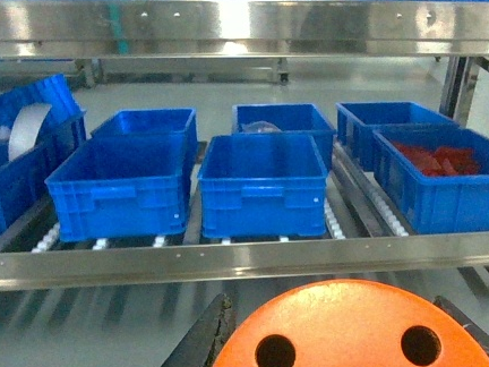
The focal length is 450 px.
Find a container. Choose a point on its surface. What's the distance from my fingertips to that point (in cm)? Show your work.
Where the fingertips would meet: at (322, 314), depth ≈ 10.1 cm
Container: at (279, 196), depth ≈ 111.4 cm
Forward = object depth - fingertip depth = 111.4 - 10.1 = 101.3 cm
Right of the fingertips ≈ -1.6 cm
Down from the fingertips ≈ -6.1 cm
Total distance = √(forward² + right² + down²) = √(101.3² + (-1.6)² + (-6.1)²) = 101.5 cm
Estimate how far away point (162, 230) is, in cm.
116.9
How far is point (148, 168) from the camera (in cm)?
149.5
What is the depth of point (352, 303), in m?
0.070
